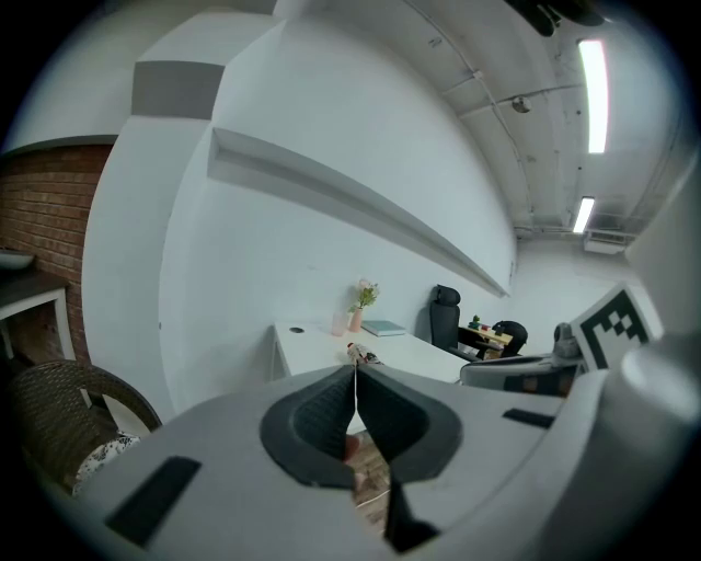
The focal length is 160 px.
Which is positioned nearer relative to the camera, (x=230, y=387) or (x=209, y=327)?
(x=209, y=327)

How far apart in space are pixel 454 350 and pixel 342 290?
96.9 centimetres

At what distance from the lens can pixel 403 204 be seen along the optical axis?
869mm

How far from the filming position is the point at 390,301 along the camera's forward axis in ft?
3.665

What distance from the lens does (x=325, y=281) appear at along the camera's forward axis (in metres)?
0.855

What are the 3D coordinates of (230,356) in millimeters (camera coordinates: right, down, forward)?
(-579, 365, 644)

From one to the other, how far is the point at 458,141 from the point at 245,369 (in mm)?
2535

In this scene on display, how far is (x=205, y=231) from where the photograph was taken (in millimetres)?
541

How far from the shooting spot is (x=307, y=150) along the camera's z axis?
565 mm

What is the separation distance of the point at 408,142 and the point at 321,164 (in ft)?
2.200

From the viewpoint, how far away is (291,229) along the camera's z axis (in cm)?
73.2

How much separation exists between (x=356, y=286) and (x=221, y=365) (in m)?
0.824

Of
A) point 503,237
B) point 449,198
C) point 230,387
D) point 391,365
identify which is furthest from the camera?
point 503,237

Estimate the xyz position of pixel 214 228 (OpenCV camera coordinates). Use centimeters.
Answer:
(-57.8, -21.8, 55.8)

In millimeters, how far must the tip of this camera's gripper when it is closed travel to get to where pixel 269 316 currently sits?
742

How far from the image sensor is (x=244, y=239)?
0.632m

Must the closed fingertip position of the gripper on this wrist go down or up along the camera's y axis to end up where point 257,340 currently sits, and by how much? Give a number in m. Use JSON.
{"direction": "down", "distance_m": 0.235}

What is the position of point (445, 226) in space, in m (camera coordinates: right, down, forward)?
(0.707, -0.412, 1.126)

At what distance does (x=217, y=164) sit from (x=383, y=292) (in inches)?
44.61

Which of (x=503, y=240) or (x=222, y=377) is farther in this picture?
(x=503, y=240)

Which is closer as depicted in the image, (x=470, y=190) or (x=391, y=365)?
(x=391, y=365)

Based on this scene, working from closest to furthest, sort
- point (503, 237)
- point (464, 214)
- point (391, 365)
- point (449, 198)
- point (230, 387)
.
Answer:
1. point (391, 365)
2. point (230, 387)
3. point (449, 198)
4. point (464, 214)
5. point (503, 237)

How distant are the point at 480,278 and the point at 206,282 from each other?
2.903 m

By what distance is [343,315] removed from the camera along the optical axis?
30.04 inches

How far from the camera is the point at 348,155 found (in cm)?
66.1

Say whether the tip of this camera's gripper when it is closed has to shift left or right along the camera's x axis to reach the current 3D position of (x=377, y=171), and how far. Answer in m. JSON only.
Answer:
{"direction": "right", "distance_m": 0.121}

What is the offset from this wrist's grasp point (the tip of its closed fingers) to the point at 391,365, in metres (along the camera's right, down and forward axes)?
(0.141, 0.268, 0.464)
